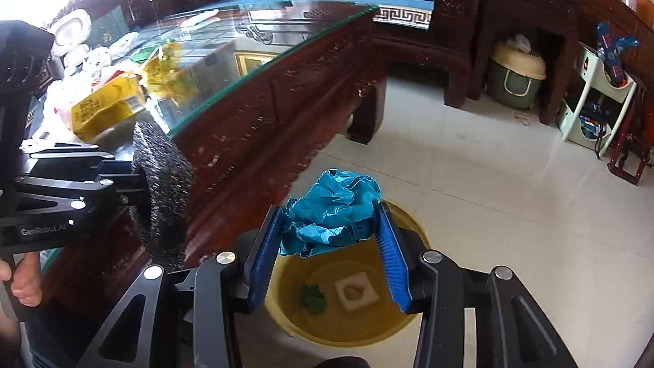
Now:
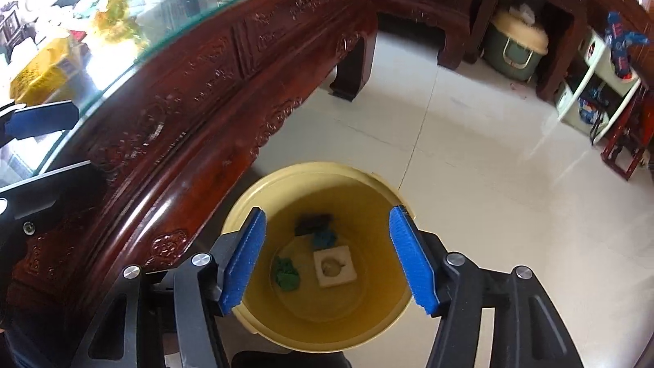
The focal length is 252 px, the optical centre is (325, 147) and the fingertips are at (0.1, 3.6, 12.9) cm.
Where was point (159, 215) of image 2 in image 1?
[208, 235]
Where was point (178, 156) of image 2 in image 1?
[228, 185]
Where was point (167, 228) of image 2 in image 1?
[214, 246]
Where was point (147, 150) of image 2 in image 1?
[203, 179]
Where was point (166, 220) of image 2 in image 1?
[214, 240]
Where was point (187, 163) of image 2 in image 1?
[234, 192]
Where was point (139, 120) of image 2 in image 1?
[199, 154]
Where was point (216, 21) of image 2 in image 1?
[258, 78]
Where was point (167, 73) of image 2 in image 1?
[223, 117]
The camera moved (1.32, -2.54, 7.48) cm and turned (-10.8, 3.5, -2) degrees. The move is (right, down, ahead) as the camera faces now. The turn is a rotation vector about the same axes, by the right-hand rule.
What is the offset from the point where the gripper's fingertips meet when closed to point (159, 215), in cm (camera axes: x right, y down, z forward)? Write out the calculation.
In image 1: (208, 235)
Lens distortion: too large to triangulate
Depth by eye ~ 25.9 cm
Right of the camera ~ -21.1 cm
Down from the camera ~ 8.7 cm
Offset = (right, down, depth) - fingertips = (-21.1, 8.7, 25.9) - (0.1, 3.6, 12.9) = (-21.2, 5.1, 13.0) cm
Between the fingers? no
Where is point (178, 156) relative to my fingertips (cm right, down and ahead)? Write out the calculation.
In image 1: (228, 185)
Lens distortion: too large to triangulate
Depth by eye ~ 27.8 cm
Right of the camera ~ -18.5 cm
Down from the camera ~ 1.1 cm
Offset = (right, down, depth) - fingertips = (-18.5, 1.1, 27.8) - (0.1, 3.6, 12.9) = (-18.6, -2.5, 14.9) cm
Between the fingers? no
